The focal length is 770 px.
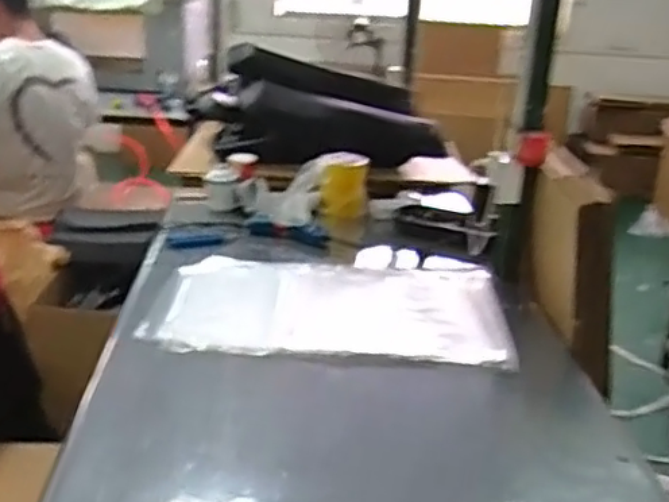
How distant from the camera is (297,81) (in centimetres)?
223.0

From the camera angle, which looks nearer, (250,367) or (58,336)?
(250,367)

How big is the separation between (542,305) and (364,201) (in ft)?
2.14

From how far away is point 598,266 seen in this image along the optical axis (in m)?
1.32

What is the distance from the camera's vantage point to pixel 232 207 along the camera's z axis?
185.2 cm

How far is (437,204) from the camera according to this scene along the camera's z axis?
2050 millimetres

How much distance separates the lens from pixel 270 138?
205.2 cm

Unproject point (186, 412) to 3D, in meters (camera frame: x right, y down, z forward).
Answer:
(-0.210, 0.229, 1.085)

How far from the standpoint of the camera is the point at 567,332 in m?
1.33

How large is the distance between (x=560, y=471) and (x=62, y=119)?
1.97 meters

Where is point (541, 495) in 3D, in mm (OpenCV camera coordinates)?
(261, 309, 977)

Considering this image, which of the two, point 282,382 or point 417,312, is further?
point 417,312

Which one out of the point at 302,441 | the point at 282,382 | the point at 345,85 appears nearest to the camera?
the point at 302,441

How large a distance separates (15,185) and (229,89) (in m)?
0.77

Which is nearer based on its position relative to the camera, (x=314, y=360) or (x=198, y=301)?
(x=314, y=360)

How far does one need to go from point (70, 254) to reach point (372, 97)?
95.1 cm

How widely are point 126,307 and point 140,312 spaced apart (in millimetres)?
57

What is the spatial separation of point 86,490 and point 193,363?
343mm

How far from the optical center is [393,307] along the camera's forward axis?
56.42 inches

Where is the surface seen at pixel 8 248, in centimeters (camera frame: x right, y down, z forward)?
(-95.3, -0.6, 221.5)

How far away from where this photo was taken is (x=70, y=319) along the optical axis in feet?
6.69

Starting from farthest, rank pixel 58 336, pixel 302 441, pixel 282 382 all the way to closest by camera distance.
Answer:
pixel 58 336, pixel 282 382, pixel 302 441

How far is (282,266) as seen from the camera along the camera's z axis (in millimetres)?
1641
